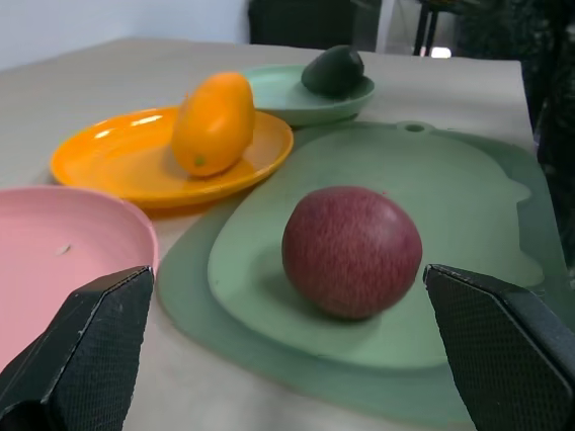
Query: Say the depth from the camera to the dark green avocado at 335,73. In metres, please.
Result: 0.448 m
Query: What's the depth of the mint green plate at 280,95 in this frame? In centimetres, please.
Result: 48.3 cm
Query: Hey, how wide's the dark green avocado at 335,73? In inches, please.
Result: 2.5 in
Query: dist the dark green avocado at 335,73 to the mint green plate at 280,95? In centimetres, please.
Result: 7.0 cm
